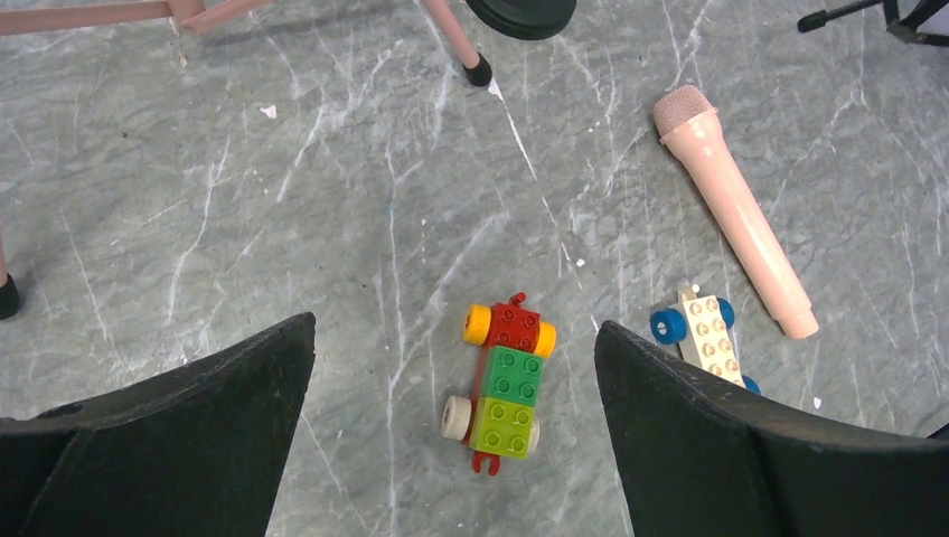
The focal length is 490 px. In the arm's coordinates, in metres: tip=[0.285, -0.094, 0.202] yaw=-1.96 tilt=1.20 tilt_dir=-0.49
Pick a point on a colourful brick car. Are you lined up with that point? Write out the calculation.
Colourful brick car: at (489, 420)
Where the gripper would land if lowered vertically: (391, 377)
Offset right in the picture ≈ 0.056 m
Offset up in the picture ≈ -0.026 m
Picture right, in the arm's axes = (cos(yaw), sin(yaw)) = (cos(-1.96), sin(-1.96)) = (-0.379, -0.925)
Picture up, in the arm's axes = (-sin(yaw), cos(yaw)) = (0.925, -0.379)
Move = offset right * picture right + offset up * picture up = 0.056 * (-0.379, -0.925) + (-0.026) * (0.925, -0.379) = (-0.045, -0.042) m
New position = tip + move = (0.285, -0.094) + (-0.045, -0.042) = (0.240, -0.136) m
Length of the move = sqrt((-0.045)^2 + (-0.042)^2) = 0.062 m
Lined up (within 0.02 m)? 0.062 >= 0.02, so no
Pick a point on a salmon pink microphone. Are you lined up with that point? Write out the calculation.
Salmon pink microphone: at (683, 112)
Where the gripper would land if lowered vertically: (391, 377)
Offset right in the picture ≈ 0.220 m
Offset up in the picture ≈ 0.219 m
Picture right, in the arm's axes = (cos(yaw), sin(yaw)) = (cos(-1.96), sin(-1.96)) = (-0.379, -0.925)
Picture up, in the arm's axes = (-sin(yaw), cos(yaw)) = (0.925, -0.379)
Move = offset right * picture right + offset up * picture up = 0.220 * (-0.379, -0.925) + 0.219 * (0.925, -0.379) = (0.119, -0.287) m
New position = tip + move = (0.285, -0.094) + (0.119, -0.287) = (0.404, -0.381) m
Length of the move = sqrt(0.119^2 + (-0.287)^2) = 0.311 m
Lined up (within 0.02 m)? 0.311 >= 0.02, so no
